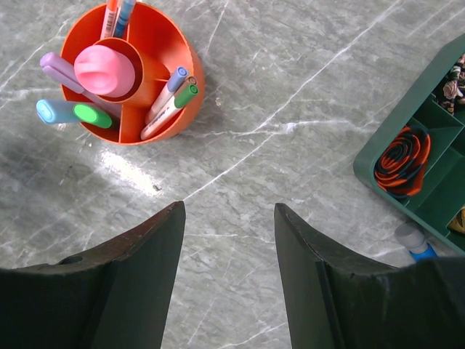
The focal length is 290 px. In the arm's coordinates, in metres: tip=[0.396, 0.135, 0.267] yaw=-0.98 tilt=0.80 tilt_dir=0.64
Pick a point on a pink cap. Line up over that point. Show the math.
Pink cap: pixel (104, 70)
Where the gripper would land: (244, 173)
Error right in the picture ~ -0.114 m
Error up in the picture ~ 0.098 m
Picture right, in the arm's axes = (cos(yaw), sin(yaw)) = (cos(-0.98), sin(-0.98)) = (0.557, -0.830)
Picture up, in the arm's axes = (-sin(yaw), cos(yaw)) = (0.830, 0.557)
Move = error right * picture right + error up * picture up = -0.114 * (0.557, -0.830) + 0.098 * (0.830, 0.557) = (0.018, 0.149) m
New position = tip + move = (0.396, 0.135) + (0.018, 0.149) = (0.414, 0.284) m
Length of the move = sqrt(0.018**2 + 0.149**2) = 0.150 m
Lined up before moving (within 0.02 m)? 0.150 >= 0.02, so no
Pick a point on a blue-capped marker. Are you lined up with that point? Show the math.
Blue-capped marker: pixel (52, 110)
Where the gripper would land: (244, 173)
Error right in the picture ~ -0.172 m
Error up in the picture ~ 0.067 m
Picture right, in the arm's axes = (cos(yaw), sin(yaw)) = (cos(-0.98), sin(-0.98)) = (0.557, -0.830)
Picture up, in the arm's axes = (-sin(yaw), cos(yaw)) = (0.830, 0.557)
Move = error right * picture right + error up * picture up = -0.172 * (0.557, -0.830) + 0.067 * (0.830, 0.557) = (-0.040, 0.180) m
New position = tip + move = (0.396, 0.135) + (-0.040, 0.180) = (0.356, 0.315) m
Length of the move = sqrt((-0.040)**2 + 0.180**2) = 0.184 m
Lined up (within 0.02 m)? 0.184 >= 0.02, so no
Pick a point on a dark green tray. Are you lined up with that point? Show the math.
Dark green tray: pixel (433, 207)
Where the gripper would land: (244, 173)
Error right in the picture ~ 0.247 m
Error up in the picture ~ -0.041 m
Picture right, in the arm's axes = (cos(yaw), sin(yaw)) = (cos(-0.98), sin(-0.98)) = (0.557, -0.830)
Picture up, in the arm's axes = (-sin(yaw), cos(yaw)) = (0.830, 0.557)
Move = error right * picture right + error up * picture up = 0.247 * (0.557, -0.830) + (-0.041) * (0.830, 0.557) = (0.104, -0.228) m
New position = tip + move = (0.396, 0.135) + (0.104, -0.228) = (0.500, -0.093) m
Length of the move = sqrt(0.104**2 + (-0.228)**2) = 0.251 m
Lined up (within 0.02 m)? 0.251 >= 0.02, so no
